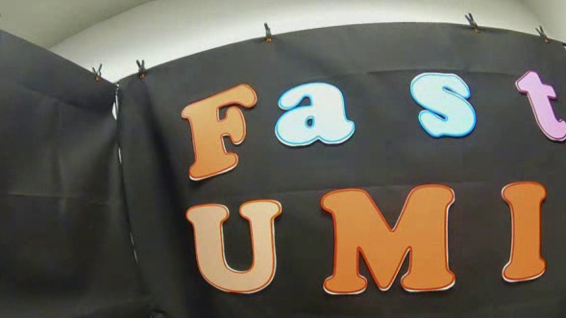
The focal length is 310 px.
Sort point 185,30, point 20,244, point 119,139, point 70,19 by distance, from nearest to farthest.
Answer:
point 20,244 → point 119,139 → point 185,30 → point 70,19

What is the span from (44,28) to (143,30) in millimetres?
876

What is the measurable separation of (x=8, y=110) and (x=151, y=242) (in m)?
0.673

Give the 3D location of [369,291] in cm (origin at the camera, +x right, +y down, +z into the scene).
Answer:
(23.5, 36.7, 69.5)

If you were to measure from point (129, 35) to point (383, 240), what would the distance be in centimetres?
142.0

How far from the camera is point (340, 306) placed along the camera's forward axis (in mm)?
705

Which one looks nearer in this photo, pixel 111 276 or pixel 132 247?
pixel 111 276

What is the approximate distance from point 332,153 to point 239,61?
1.603ft

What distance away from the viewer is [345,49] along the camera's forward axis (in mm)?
919

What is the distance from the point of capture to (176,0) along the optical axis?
1262 mm

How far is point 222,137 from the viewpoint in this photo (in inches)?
36.84

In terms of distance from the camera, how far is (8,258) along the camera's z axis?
46.1 cm

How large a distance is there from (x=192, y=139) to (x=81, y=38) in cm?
115.3

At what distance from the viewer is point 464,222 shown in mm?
684

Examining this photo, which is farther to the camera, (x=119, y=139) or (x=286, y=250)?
(x=119, y=139)

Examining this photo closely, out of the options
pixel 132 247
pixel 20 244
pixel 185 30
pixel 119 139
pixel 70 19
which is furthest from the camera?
pixel 70 19

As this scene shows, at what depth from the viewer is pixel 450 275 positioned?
2.135 ft

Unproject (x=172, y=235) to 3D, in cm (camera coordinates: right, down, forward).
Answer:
(-36.1, 27.9, 92.5)

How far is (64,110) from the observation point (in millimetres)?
808

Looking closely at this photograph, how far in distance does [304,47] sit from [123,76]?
0.758 metres

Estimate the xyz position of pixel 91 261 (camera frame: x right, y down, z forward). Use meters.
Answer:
(-0.557, 0.321, 0.721)

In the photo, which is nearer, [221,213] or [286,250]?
[286,250]

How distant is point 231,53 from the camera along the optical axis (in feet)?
3.386
